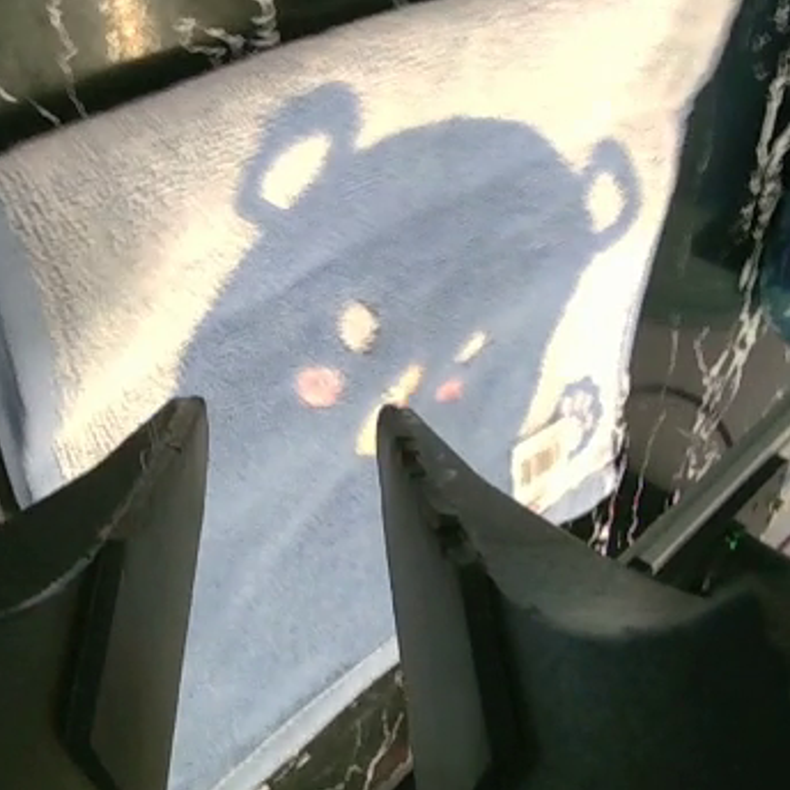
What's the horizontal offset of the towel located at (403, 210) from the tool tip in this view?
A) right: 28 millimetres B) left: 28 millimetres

A)

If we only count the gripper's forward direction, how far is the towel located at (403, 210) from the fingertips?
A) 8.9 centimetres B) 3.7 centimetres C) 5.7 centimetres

A)

